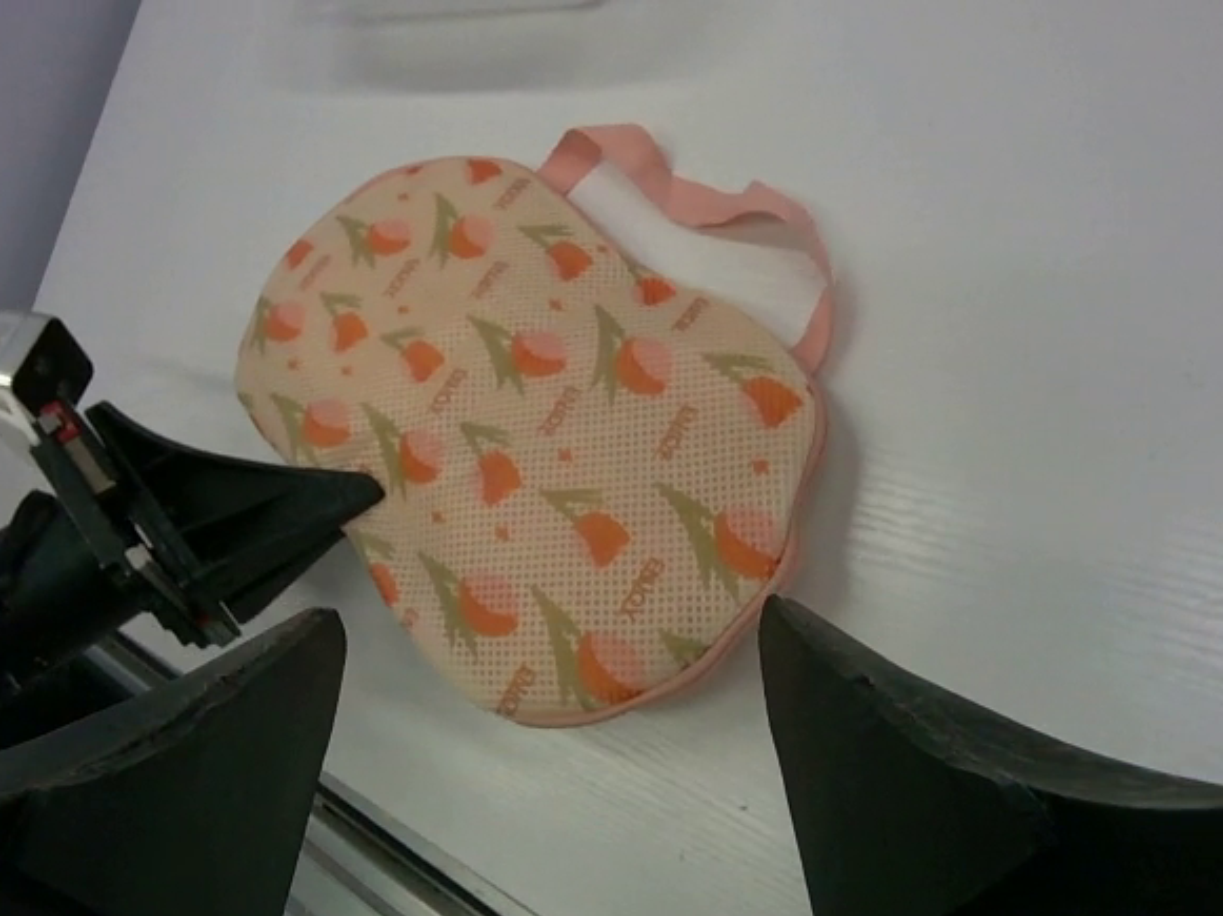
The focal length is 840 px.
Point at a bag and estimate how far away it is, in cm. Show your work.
Location: (590, 441)
Edge pixels: (363, 554), (811, 225)
Apparent size = √((811 - 363)² + (554 - 225)²) = 556 px
Actual size ≈ 22.4 cm
Distance = focal length × actual size / apparent size = 840 × 22.4 / 556 = 33.8 cm
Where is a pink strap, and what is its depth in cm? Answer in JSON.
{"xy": [693, 205], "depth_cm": 35.9}
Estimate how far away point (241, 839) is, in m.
0.102
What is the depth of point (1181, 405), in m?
0.257
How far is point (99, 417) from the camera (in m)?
0.336
